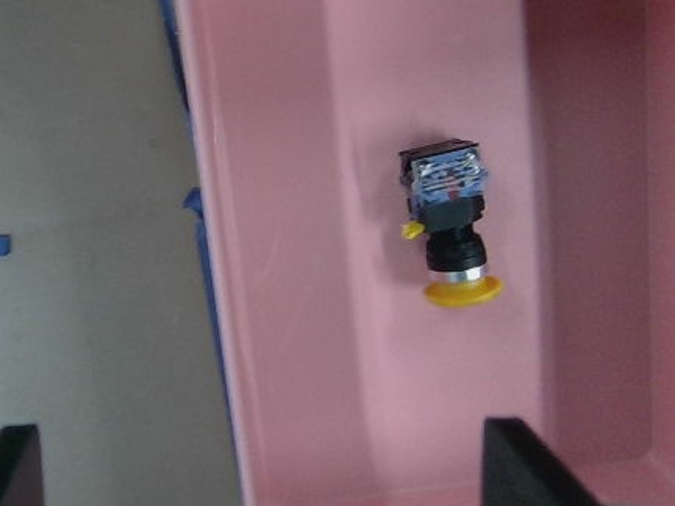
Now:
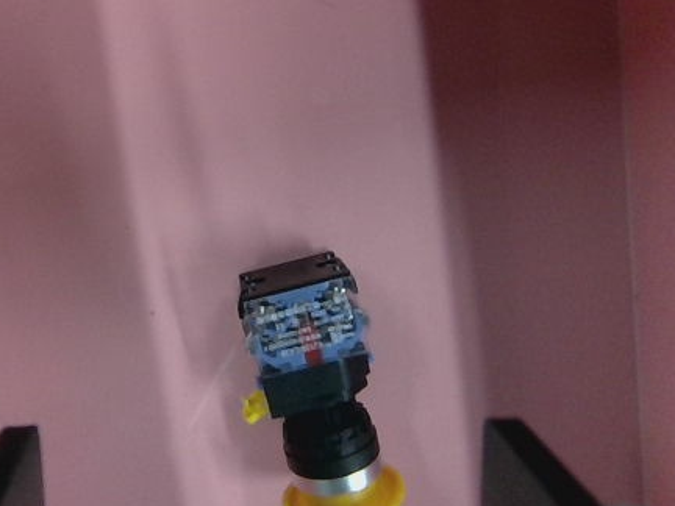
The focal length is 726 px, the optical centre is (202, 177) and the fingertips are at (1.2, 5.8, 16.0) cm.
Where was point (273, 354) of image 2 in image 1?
[428, 193]
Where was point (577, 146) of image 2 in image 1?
[616, 76]
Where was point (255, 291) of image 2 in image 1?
[417, 155]
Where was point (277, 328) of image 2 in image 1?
[432, 177]
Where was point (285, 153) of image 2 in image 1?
[432, 76]
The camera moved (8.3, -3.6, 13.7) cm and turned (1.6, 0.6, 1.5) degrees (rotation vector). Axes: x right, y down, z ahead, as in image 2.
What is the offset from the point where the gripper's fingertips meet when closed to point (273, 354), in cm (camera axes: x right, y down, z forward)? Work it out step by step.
In image 1: (428, 193)
Lens distortion: small
Corrected for the turn = (428, 193) rotated by (-1.6, -0.6, -1.5) degrees = (420, 207)
Disparity in x = 420 − 273 = 147 px
Pixels from centre = 420 − 202 = 218 px
Depth = (focal length × move right − pixels from centre × move ahead) / disparity = (726 × 8.3 − 218 × 13.7) / 147 = (6025.8 − 2986.6) / 147 = 3039.2 / 147 = 20.7 cm
Right of the camera = (x − centre x) × depth / focal length = (273 − 202) × 20.7 / 726 = 2.0 cm
Down from the camera = (y − centre y) × depth / focal length = (354 − 177) × 20.7 / 726 = 5.0 cm
From the fingertips = (right, down, depth) − fingertips = (2.0, 5.0, 20.7) − (1.2, 5.8, 16.0) = (0.8, -0.8, 4.7) cm
Between the fingers? no
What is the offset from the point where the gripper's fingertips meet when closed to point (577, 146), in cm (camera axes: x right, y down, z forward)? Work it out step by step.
In image 1: (616, 76)
Lens distortion: small
Corrected for the turn = (616, 76) rotated by (-1.6, -0.6, -1.5) degrees = (602, 87)
Disparity in y = 87 − 146 = -59 px
Pixels from centre = 87 − 177 = -90 px
Depth = (focal length × move down − pixels from centre × move ahead) / disparity = (726 × (-3.6) − (-90) × 13.7) / (-59) = (-2613.6 − (-1233)) / (-59) = -1380.6 / (-59) = 23.4 cm
Right of the camera = (x − centre x) × depth / focal length = (577 − 202) × 23.4 / 726 = 12.1 cm
Down from the camera = (y − centre y) × depth / focal length = (146 − 177) × 23.4 / 726 = -1.0 cm
From the fingertips = (right, down, depth) − fingertips = (12.1, -1.0, 23.4) − (1.2, 5.8, 16.0) = (10.9, -6.8, 7.4) cm
Between the fingers? no
